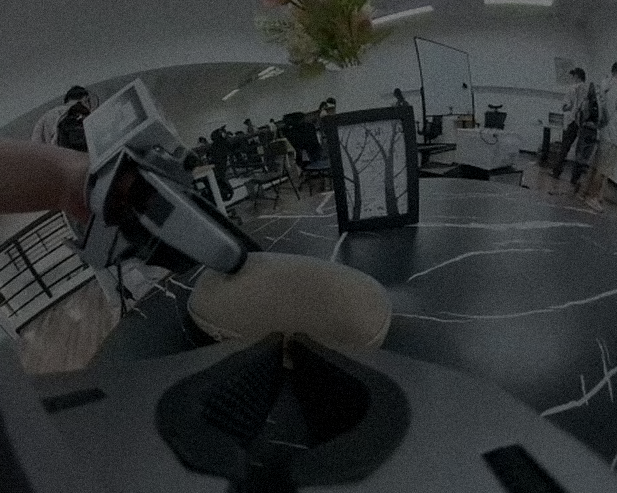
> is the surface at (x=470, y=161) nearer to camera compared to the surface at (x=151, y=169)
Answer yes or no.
No.
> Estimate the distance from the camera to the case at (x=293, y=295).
5.0 inches.
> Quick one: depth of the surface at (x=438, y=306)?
6.0 inches.
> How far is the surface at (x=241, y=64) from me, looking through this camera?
102.1 inches.
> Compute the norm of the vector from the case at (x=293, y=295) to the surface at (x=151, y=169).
5.5 inches.
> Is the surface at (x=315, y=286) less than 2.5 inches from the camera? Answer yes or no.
No.
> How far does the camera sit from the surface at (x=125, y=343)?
6.2 inches.
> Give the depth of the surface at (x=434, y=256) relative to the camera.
8.1 inches.
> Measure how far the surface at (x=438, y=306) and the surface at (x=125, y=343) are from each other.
12.2 inches.
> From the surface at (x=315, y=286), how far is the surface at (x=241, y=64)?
162.6 inches.
